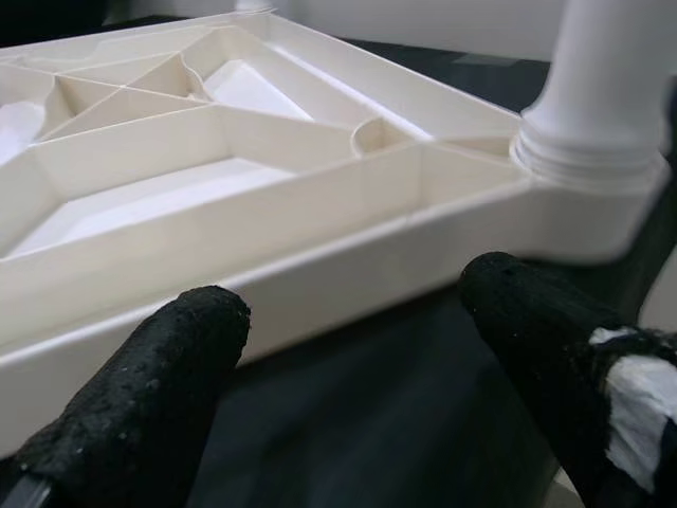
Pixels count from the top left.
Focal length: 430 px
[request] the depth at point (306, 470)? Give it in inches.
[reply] 4.4
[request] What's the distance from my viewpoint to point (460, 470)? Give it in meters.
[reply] 0.112
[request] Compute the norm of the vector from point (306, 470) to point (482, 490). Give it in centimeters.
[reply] 4.5
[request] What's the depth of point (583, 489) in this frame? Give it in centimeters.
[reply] 6.4
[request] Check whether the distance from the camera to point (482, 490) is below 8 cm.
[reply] no
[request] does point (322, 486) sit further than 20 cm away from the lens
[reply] no
